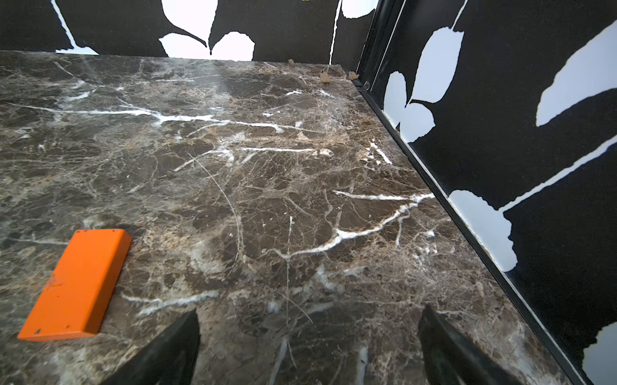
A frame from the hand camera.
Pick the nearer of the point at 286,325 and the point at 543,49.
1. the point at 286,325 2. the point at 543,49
1.
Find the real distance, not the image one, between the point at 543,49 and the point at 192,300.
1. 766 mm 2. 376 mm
2.
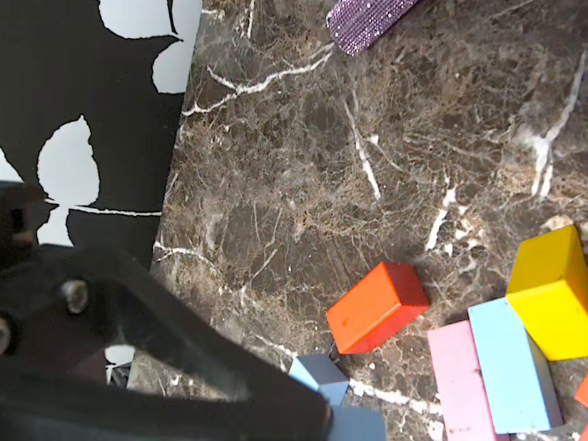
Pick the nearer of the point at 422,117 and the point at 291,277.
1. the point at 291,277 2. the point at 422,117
2.
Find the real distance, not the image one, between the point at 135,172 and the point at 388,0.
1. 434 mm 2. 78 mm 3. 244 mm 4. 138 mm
1.
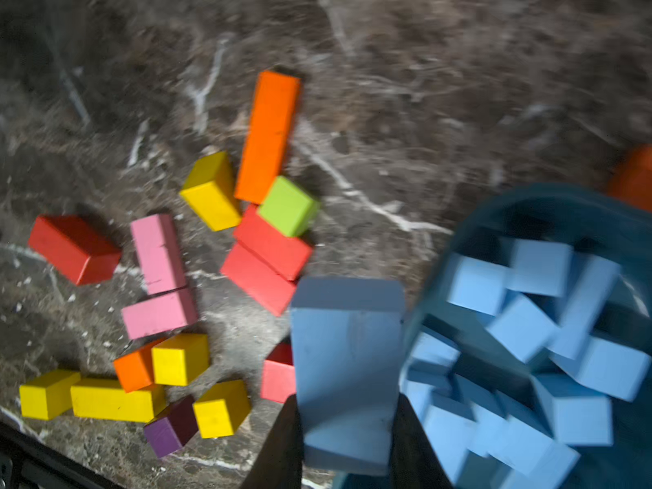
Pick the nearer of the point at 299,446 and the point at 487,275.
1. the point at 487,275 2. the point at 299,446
2.
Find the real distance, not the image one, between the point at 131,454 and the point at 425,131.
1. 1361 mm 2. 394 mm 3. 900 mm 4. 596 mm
2.
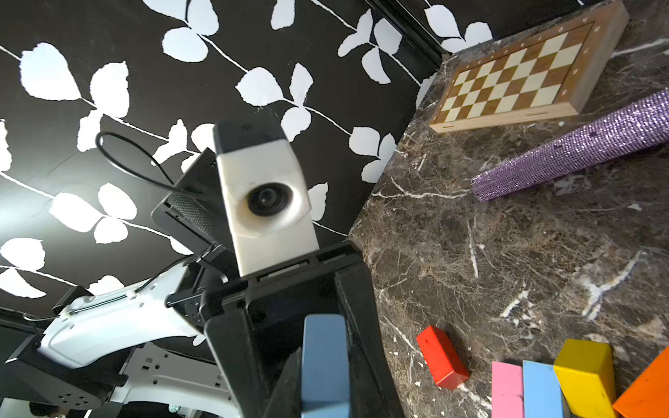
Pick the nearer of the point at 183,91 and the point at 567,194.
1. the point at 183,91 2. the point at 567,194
2.
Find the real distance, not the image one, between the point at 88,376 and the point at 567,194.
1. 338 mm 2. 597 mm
2.
